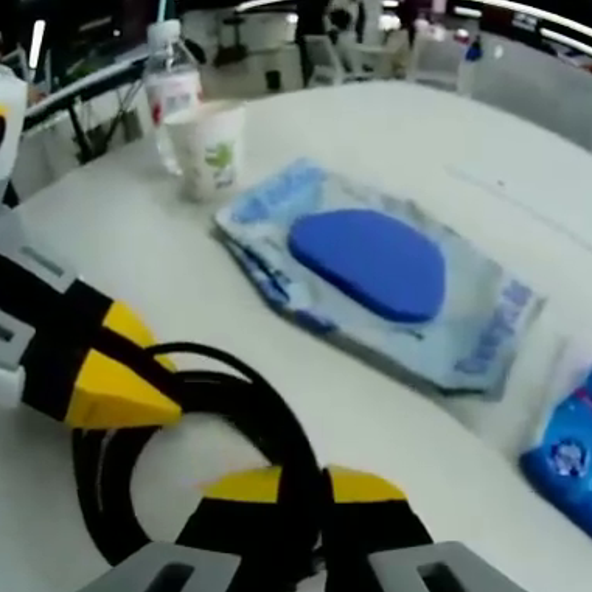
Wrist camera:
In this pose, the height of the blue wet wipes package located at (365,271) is 22 millimeters.
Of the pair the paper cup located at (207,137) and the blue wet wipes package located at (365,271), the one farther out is the paper cup.
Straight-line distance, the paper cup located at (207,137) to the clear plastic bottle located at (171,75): 115 millimeters.
